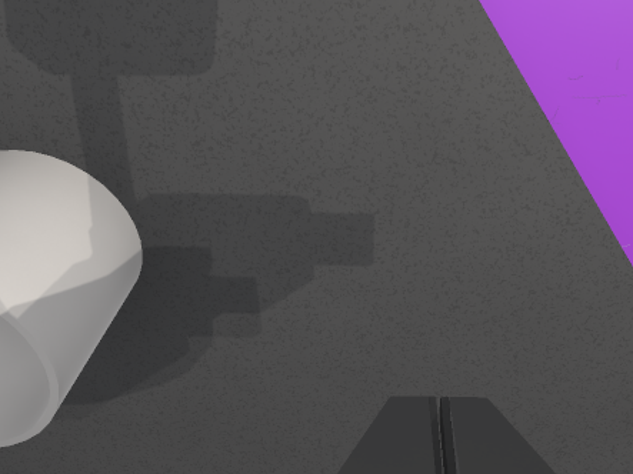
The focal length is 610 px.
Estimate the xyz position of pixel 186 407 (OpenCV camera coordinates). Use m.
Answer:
(-0.069, 0.093, 0.338)

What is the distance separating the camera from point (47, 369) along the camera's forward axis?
0.214 metres

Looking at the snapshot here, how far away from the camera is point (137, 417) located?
347 millimetres

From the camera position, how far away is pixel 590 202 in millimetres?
242

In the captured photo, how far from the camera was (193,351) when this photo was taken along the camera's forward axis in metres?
0.315

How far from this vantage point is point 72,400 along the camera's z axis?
0.344m

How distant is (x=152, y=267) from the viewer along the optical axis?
0.946 feet

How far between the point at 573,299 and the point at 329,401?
137 millimetres

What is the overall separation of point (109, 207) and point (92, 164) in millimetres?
19

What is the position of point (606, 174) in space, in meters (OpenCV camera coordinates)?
(0.118, -0.025, 0.237)

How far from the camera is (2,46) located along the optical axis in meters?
0.240

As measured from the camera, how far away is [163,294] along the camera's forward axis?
296mm

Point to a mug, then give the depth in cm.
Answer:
(12, 261), 21.4 cm
